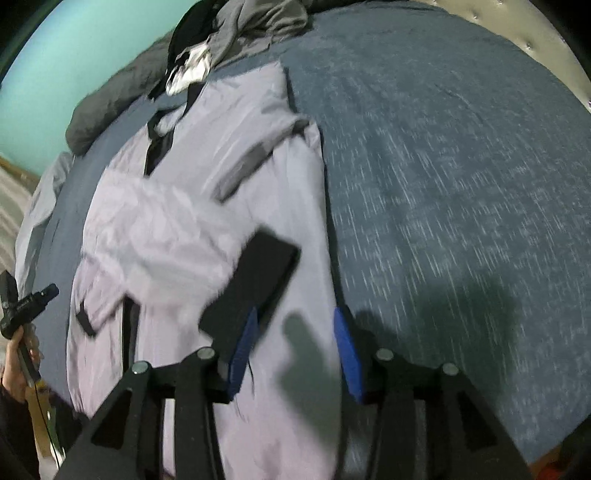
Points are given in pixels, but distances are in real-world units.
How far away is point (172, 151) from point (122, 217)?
131 mm

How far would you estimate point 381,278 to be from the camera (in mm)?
155

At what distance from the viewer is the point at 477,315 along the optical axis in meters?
0.11

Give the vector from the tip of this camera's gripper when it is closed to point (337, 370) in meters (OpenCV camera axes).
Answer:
(0.028, 0.042, 0.006)

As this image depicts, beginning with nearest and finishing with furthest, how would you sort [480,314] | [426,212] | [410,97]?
[480,314] → [426,212] → [410,97]

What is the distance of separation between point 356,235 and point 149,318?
0.23 m

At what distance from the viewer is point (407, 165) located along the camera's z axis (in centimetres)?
17.6

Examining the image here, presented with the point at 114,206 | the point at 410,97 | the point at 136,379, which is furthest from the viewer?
the point at 114,206

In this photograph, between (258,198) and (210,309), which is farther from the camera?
(258,198)

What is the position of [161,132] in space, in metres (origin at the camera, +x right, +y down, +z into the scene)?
(-0.276, -0.251, 0.361)

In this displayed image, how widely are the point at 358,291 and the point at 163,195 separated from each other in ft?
0.83

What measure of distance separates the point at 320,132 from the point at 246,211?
0.12 metres

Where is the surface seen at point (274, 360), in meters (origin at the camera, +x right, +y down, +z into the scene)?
(-0.014, 0.078, 0.150)

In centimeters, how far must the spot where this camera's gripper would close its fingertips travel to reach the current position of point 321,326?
3.0

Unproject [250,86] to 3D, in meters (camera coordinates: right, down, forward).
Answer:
(-0.070, -0.266, 0.285)

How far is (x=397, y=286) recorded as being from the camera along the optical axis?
14.8cm

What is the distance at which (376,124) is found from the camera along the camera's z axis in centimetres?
20.7

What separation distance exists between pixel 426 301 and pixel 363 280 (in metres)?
0.05

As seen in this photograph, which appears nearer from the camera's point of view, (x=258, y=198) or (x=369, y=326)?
(x=369, y=326)

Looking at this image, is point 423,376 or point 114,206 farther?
point 114,206

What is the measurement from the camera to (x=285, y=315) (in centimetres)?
16.1

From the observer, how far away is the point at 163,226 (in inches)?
8.93

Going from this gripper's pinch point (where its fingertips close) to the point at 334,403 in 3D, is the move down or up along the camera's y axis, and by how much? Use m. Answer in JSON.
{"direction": "down", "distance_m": 0.065}

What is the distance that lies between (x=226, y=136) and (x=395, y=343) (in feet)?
0.95

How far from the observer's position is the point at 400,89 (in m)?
0.21

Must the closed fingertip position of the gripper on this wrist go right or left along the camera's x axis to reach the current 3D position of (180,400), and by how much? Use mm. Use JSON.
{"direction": "left", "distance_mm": 37}

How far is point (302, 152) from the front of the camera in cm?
20.9
